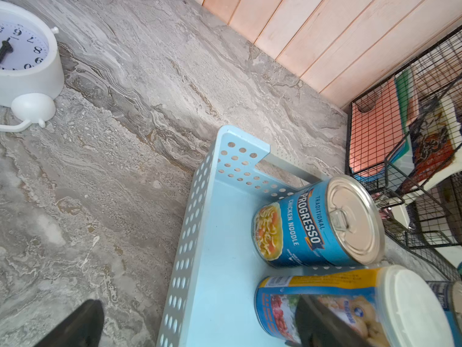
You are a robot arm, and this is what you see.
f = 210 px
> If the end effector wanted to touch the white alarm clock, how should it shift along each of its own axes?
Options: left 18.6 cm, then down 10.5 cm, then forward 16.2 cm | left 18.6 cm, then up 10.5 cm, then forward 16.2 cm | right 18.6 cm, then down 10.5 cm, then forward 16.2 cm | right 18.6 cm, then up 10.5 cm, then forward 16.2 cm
left 18.6 cm, then up 10.5 cm, then forward 16.2 cm
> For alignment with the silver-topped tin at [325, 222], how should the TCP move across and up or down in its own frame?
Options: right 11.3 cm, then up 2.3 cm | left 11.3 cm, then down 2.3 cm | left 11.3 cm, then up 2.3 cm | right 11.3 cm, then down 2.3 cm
right 11.3 cm, then down 2.3 cm
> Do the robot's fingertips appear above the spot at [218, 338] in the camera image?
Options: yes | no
yes
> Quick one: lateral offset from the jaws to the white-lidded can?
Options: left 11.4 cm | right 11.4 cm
right 11.4 cm
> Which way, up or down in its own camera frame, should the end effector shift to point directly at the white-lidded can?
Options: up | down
down
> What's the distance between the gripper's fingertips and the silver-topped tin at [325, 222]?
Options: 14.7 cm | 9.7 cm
14.7 cm
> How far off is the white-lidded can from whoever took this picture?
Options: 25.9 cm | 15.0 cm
15.0 cm
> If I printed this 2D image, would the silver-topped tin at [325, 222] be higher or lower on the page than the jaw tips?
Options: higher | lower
higher
